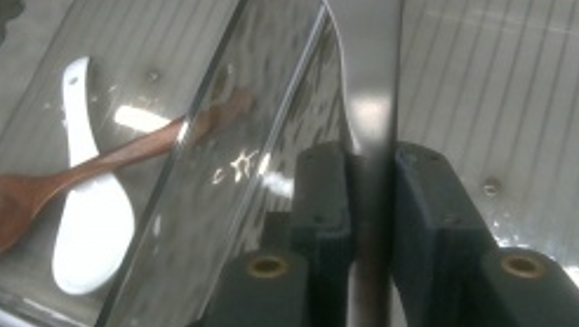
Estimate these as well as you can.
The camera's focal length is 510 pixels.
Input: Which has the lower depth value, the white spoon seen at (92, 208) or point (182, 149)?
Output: point (182, 149)
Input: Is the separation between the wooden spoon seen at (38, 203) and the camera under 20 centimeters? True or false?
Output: false
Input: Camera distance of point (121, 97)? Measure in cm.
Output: approximately 28.4 centimeters
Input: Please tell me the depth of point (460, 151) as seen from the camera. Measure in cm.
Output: approximately 23.4 centimeters
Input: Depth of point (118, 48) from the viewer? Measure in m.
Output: approximately 0.295 meters
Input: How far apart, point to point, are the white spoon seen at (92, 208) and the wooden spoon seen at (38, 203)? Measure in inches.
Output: approximately 1.1 inches
